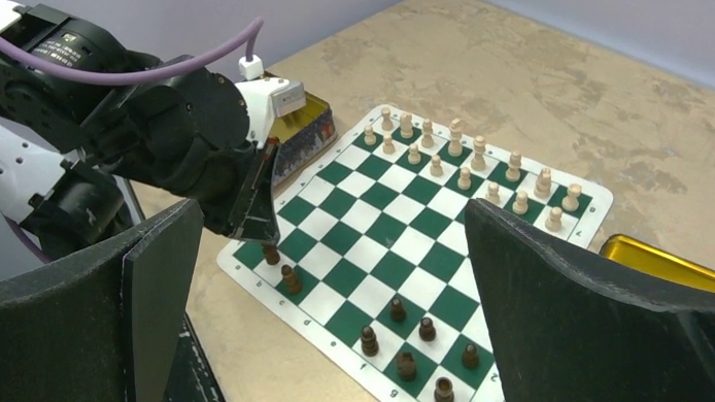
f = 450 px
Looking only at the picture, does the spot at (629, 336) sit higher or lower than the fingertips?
lower
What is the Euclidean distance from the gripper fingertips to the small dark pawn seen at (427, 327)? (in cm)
30.9cm
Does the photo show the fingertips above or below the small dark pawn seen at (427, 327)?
above
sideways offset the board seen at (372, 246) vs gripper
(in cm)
4.2cm right
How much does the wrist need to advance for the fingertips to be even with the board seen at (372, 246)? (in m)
0.160m
